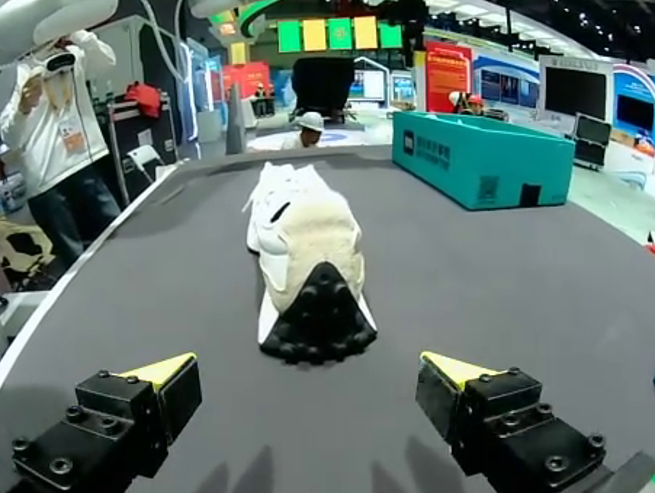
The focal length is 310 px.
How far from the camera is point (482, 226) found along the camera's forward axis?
1.419 feet

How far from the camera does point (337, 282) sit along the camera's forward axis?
0.623ft

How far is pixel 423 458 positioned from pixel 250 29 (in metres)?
7.649

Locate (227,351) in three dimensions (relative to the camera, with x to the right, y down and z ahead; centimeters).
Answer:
(-8.0, 8.5, 22.9)

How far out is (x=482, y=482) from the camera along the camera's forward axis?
0.124m

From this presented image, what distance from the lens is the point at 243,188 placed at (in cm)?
61.7

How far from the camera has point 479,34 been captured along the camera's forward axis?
5.696 metres

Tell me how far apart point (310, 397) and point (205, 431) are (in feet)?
0.246

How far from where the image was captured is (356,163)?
2.575 feet

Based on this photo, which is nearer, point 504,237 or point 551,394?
point 551,394

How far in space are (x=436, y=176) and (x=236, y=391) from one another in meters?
0.532

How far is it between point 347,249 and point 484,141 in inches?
14.90

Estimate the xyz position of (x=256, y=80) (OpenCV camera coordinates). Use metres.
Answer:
(-1.508, -3.655, 5.951)

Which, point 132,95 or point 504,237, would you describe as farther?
point 132,95

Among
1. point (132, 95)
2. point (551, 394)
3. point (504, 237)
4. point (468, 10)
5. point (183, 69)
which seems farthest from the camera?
point (468, 10)

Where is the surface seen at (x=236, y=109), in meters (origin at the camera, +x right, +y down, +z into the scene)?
(-1.154, -1.768, 3.569)

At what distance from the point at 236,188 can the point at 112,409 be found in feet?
1.965

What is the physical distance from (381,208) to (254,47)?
7.194 meters

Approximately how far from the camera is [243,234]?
417 mm

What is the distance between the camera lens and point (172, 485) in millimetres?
124

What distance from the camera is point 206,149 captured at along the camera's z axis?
15.506ft

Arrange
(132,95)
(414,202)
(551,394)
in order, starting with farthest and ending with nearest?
(132,95)
(414,202)
(551,394)

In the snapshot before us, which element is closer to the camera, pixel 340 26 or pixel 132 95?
pixel 132 95
